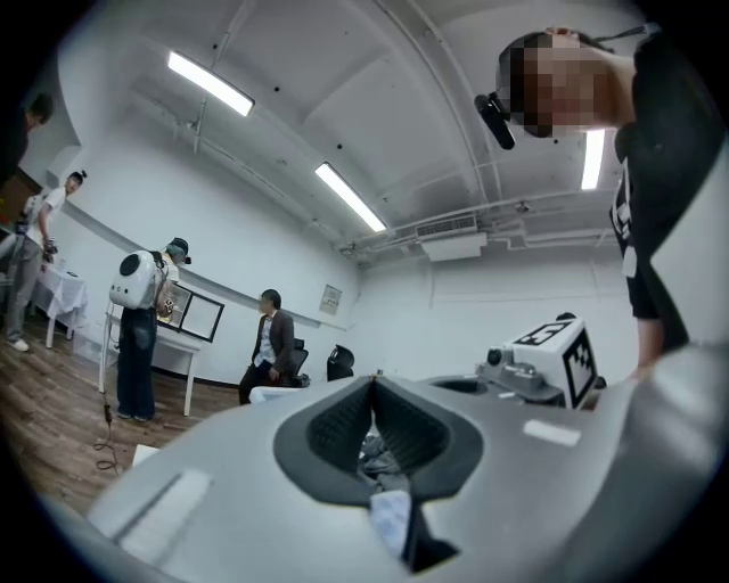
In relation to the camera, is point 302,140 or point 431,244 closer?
point 302,140

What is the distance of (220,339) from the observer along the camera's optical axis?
1988 mm

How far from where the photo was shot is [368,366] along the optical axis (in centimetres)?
306.9

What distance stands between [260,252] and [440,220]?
286.0 centimetres

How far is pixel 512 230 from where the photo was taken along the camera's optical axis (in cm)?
183.3

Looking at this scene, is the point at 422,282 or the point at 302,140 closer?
the point at 302,140

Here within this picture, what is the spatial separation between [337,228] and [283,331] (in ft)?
7.275

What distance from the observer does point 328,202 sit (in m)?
2.712

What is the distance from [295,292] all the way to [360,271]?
1744 millimetres

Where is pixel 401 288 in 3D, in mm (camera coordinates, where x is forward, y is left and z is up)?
(3336, -630, 70)

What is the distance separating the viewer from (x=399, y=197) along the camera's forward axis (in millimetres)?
2475

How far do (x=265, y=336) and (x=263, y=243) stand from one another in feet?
5.543

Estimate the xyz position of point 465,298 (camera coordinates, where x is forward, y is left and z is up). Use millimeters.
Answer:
(2547, -1537, -108)

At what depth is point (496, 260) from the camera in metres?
2.434

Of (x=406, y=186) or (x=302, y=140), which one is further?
(x=406, y=186)

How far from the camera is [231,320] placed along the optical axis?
213.6 cm

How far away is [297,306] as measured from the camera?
2929mm
